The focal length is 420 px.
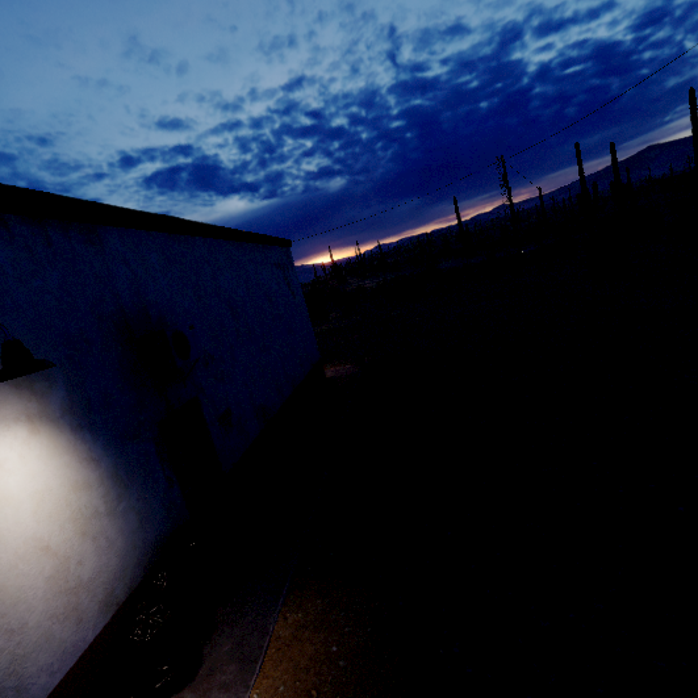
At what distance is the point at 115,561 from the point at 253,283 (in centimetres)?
700

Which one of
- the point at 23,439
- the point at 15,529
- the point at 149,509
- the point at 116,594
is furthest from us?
the point at 149,509

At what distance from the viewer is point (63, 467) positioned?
3889mm

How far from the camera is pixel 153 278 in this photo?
19.9 ft

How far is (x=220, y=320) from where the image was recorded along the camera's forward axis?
7898mm

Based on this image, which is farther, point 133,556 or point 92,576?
point 133,556

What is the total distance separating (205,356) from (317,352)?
7.97 metres

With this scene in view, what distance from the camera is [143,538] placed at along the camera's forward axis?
4.70m

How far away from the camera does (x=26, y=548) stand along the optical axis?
3379 millimetres

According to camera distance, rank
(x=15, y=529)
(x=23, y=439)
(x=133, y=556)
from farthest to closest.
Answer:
(x=133, y=556), (x=23, y=439), (x=15, y=529)

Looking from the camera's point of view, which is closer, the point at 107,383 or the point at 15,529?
the point at 15,529

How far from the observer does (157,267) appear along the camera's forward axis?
6.22m

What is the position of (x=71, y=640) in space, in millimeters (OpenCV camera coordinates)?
(-2454, 2558, 3578)

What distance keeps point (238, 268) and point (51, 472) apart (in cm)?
638

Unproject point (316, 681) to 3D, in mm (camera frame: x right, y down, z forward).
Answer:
(-318, 3002, 3782)

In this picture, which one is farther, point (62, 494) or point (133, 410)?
point (133, 410)

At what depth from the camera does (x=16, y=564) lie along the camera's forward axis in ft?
10.7

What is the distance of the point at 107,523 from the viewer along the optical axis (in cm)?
424

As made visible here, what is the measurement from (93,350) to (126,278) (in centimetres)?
129

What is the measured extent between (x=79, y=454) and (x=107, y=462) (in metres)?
0.37

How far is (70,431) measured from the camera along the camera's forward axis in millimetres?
4052

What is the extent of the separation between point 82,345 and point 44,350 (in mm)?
491

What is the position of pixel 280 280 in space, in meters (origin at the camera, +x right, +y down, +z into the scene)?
(-2.11, -2.05, 12.48)
